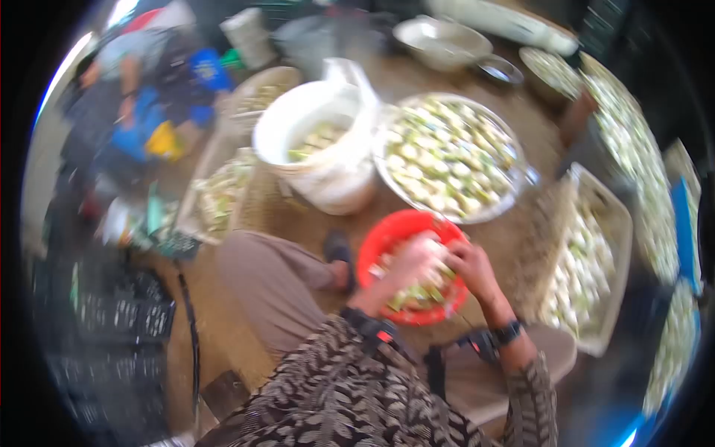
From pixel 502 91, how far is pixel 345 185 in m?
1.320

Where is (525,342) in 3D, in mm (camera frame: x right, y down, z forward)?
(258, 184, 278)

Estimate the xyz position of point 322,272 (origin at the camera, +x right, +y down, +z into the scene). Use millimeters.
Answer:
(-124, 109, 597)

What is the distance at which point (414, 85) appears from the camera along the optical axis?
114.4 cm

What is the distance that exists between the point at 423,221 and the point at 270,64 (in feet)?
4.294

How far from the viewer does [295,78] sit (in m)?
1.043

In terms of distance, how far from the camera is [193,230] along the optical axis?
2.322 feet

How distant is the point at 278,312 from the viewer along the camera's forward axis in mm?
385

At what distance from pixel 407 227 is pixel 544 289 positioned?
0.413m

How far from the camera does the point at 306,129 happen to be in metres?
0.637

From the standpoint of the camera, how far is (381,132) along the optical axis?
733 millimetres

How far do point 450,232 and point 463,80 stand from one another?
124.2cm

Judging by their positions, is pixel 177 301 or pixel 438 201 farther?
pixel 177 301

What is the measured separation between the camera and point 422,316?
506 millimetres

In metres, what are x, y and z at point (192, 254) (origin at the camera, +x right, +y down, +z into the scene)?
(-0.941, 0.123, 0.943)

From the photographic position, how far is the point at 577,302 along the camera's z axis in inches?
17.82

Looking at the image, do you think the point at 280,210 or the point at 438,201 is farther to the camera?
the point at 280,210

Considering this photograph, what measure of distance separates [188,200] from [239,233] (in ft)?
2.015

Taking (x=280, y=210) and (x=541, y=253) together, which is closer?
(x=541, y=253)

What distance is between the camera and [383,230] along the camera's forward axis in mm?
602

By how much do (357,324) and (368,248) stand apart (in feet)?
0.902
